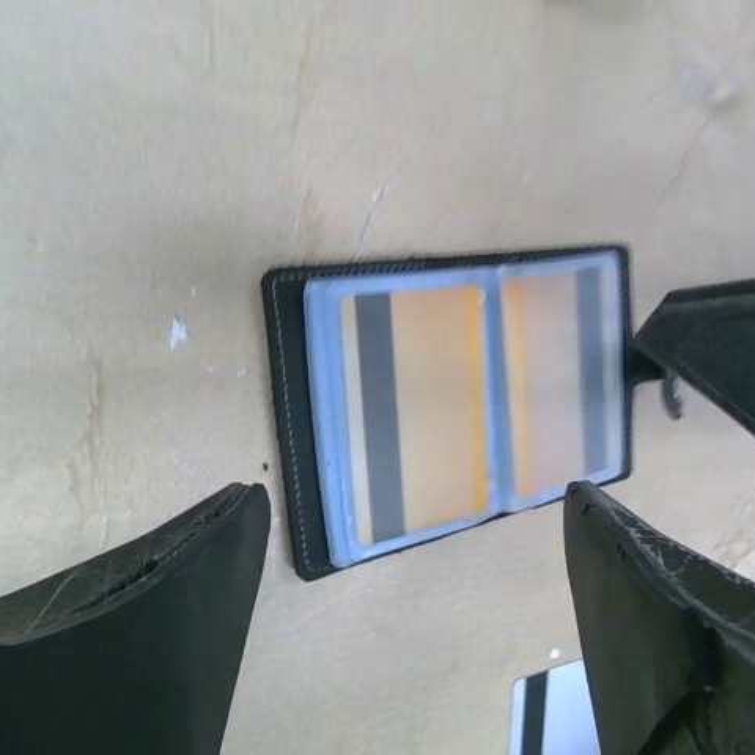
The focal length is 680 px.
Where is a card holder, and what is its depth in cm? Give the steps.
Position in the image: (450, 394)
Edge pixels: (444, 259), (464, 527)
Size in the image = √((464 - 444)² + (527 - 259)²) = 269 px
True size ≈ 9.8 cm
Depth = focal length × true size / size in the image = 680 × 9.8 / 269 = 24.8 cm
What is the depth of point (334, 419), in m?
0.219
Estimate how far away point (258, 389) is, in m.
0.214
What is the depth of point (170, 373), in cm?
20.0
